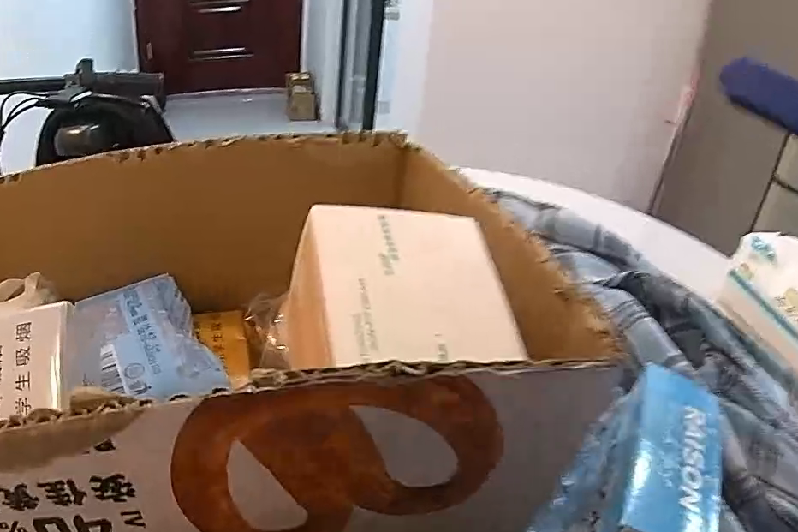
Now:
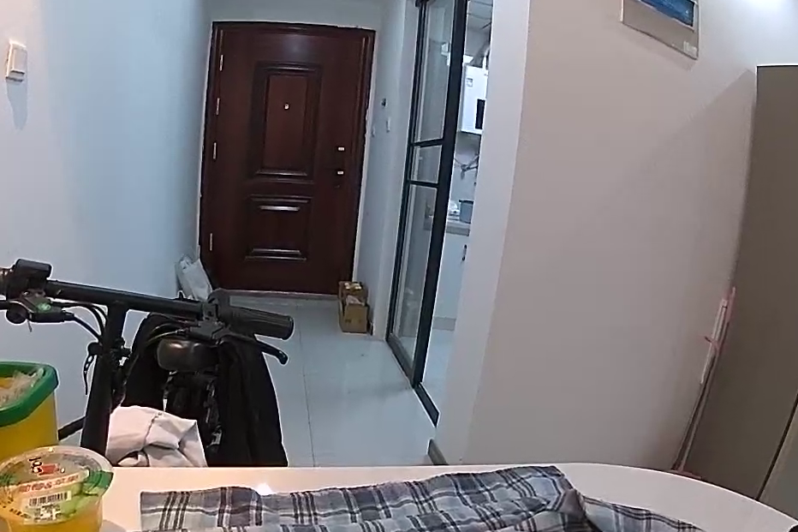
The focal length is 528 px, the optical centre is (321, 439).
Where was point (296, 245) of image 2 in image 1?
[240, 43]
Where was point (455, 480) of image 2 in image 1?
hidden
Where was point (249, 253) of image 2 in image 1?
[191, 56]
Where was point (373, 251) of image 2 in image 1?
[319, 41]
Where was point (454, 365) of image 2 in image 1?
hidden
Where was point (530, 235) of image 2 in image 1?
[459, 0]
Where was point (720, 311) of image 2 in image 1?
[683, 96]
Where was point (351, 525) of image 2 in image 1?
hidden
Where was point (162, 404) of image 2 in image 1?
hidden
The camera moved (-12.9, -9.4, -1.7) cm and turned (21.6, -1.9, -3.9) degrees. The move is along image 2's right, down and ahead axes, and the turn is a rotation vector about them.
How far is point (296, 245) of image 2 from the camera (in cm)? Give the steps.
In image 1: (240, 43)
Lens distortion: too large to triangulate
Depth ≈ 380.1 cm
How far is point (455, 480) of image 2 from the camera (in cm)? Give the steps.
In image 1: hidden, so can't triangulate
Depth ≈ 45.1 cm
